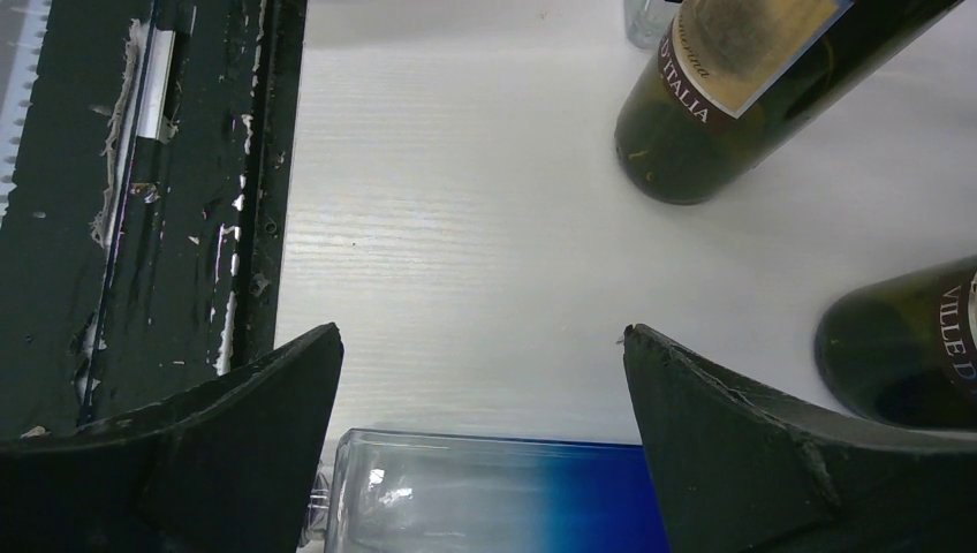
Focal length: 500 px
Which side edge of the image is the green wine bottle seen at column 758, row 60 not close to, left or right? Left
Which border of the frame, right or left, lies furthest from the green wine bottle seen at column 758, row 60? Left
